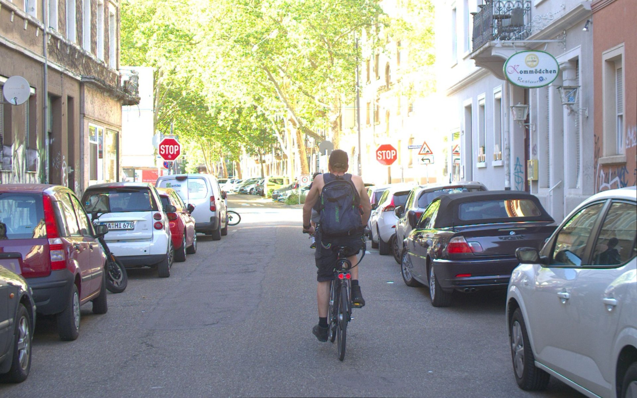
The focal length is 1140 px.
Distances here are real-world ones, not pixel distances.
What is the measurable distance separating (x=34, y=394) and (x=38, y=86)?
666 inches

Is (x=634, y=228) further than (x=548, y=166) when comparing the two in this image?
No

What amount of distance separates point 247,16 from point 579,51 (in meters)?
45.5

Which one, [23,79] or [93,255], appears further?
[23,79]

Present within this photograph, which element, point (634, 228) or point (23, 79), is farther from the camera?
point (23, 79)

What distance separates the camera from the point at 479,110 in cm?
3669

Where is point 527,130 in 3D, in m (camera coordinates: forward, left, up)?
(28.62, -5.32, 1.62)

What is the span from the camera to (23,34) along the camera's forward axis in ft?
84.6

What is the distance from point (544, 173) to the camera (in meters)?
25.7

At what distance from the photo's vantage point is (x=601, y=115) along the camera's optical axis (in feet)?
68.9

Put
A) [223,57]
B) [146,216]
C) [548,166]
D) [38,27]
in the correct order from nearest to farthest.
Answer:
[146,216] → [548,166] → [38,27] → [223,57]

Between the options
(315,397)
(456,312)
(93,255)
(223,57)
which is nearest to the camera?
(315,397)

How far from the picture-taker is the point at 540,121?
2640 centimetres

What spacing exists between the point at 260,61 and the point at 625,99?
4727 centimetres

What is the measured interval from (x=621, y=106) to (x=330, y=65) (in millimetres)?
47878

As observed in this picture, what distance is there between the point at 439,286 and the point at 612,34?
8287mm

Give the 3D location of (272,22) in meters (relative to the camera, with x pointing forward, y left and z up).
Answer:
(67.40, 2.57, 10.19)

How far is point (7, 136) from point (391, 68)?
55724 mm

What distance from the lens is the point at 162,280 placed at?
1771 cm

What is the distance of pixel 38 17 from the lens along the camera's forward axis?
88.6ft

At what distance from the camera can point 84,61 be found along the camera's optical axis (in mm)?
32856

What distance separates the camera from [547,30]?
22.9 metres

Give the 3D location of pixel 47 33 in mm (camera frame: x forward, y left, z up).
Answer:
(28235, 6681, 3997)
